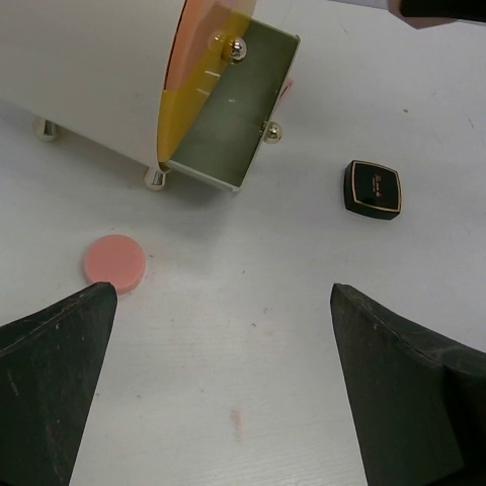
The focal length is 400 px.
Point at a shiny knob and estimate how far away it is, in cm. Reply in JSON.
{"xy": [235, 51], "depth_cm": 33.7}
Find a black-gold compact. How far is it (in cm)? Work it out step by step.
Position in the image: (372, 184)
Edge pixels: (344, 190), (400, 190)
Size in pixels = 400 - 344 = 56 px
Real size ~ 7.1 cm
Distance from the camera = focal length * real size / size in pixels = 400 * 7.1 / 56 = 50.7 cm
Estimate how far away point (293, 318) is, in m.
0.404
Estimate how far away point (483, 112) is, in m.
0.610
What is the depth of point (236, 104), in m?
0.381
